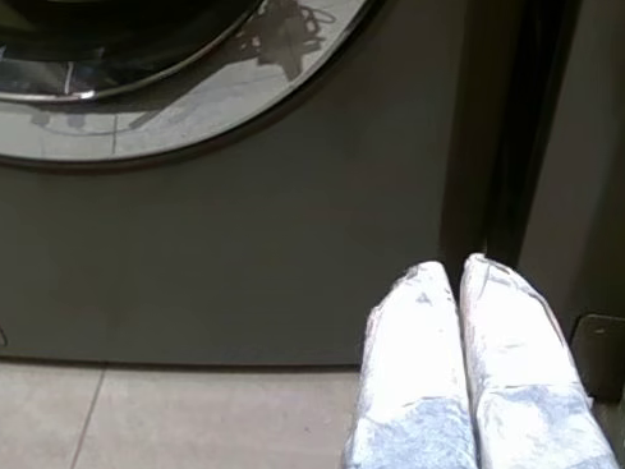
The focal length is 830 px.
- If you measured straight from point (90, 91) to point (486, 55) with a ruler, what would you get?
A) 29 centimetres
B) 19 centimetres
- A
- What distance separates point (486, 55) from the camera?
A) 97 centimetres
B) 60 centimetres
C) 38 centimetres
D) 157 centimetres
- B
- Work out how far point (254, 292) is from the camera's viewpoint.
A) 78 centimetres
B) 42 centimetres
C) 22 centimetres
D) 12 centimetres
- A
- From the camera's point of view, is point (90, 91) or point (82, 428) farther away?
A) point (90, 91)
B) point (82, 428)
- B
